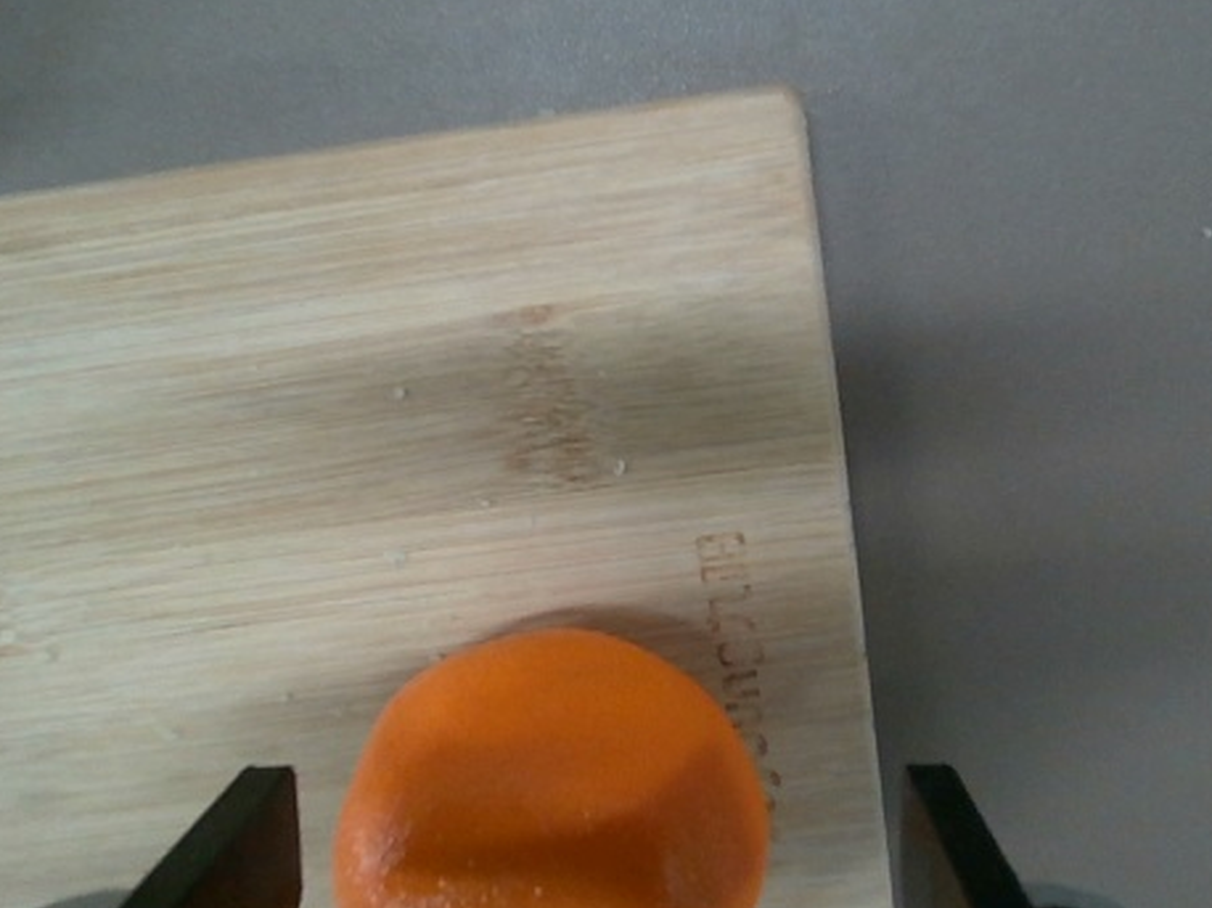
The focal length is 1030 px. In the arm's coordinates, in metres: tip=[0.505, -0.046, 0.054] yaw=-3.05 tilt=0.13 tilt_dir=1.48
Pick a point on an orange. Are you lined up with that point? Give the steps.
Orange: pixel (557, 827)
Going straight down, the gripper lands at: (603, 788)
Gap right in the picture ≈ -0.006 m
Gap up in the picture ≈ 0.002 m
Picture right, in the arm's axes = (cos(yaw), sin(yaw)) = (cos(-3.05), sin(-3.05)) = (-0.996, -0.091)
Picture up, in the arm's axes = (-sin(yaw), cos(yaw)) = (0.091, -0.996)
Move = gap right × picture right + gap up × picture up = -0.006 × (-0.996, -0.091) + 0.002 × (0.091, -0.996) = (0.006, -0.001) m
Target = tip + move = (0.505, -0.046) + (0.006, -0.001) = (0.511, -0.047) m
Length of the move = √(0.006² + (-0.001)²) = 0.006 m
Lined up (within 0.02 m)? 0.006 < 0.02, so yes
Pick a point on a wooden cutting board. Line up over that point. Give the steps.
Wooden cutting board: pixel (210, 443)
Going straight down, the gripper lands at: (603, 788)
Gap right in the picture ≈ -0.080 m
Gap up in the picture ≈ 0.047 m
Picture right, in the arm's axes = (cos(yaw), sin(yaw)) = (cos(-3.05), sin(-3.05)) = (-0.996, -0.091)
Picture up, in the arm's axes = (-sin(yaw), cos(yaw)) = (0.091, -0.996)
Move = gap right × picture right + gap up × picture up = -0.080 × (-0.996, -0.091) + 0.047 × (0.091, -0.996) = (0.084, -0.040) m
Target = tip + move = (0.505, -0.046) + (0.084, -0.040) = (0.589, -0.086) m
Length of the move = √(0.084² + (-0.040)²) = 0.093 m
Lined up to begin with (within 0.02 m)? 0.093 ≥ 0.02, so no
